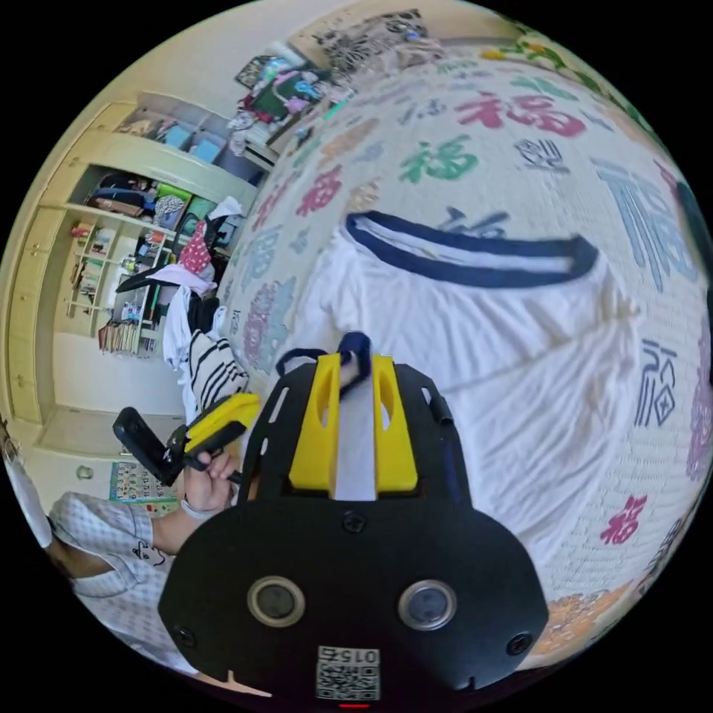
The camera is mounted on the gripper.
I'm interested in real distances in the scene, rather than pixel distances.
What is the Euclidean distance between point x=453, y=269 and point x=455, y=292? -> Approximately 2.1 cm.
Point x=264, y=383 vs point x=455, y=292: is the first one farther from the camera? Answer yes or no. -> Yes.
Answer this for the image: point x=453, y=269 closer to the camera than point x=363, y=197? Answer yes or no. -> Yes.
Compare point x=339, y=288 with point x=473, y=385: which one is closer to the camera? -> Point x=473, y=385.
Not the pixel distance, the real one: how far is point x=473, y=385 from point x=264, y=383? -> Approximately 29.2 cm.
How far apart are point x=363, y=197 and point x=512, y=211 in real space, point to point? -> Approximately 19.2 cm.
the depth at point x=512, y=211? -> Approximately 11.8 cm.
